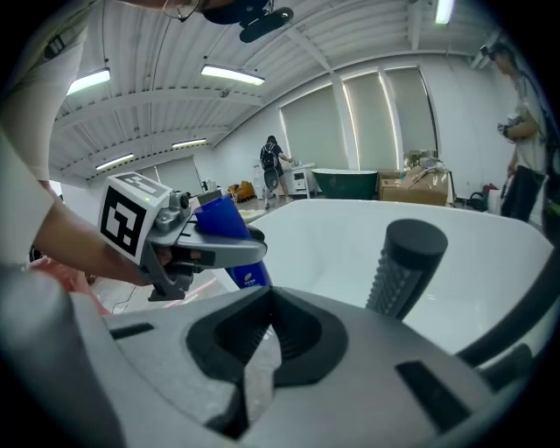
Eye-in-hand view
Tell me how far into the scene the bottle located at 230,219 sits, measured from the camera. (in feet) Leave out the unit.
0.5
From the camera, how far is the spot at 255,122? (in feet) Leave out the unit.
11.9
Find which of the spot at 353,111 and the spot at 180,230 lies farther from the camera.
spot at 353,111
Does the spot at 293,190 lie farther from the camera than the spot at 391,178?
Yes.
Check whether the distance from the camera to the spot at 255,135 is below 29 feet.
Yes.
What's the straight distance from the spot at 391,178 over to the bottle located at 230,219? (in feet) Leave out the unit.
8.1
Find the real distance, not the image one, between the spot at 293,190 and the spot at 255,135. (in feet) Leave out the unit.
7.8
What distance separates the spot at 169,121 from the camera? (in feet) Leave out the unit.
7.8
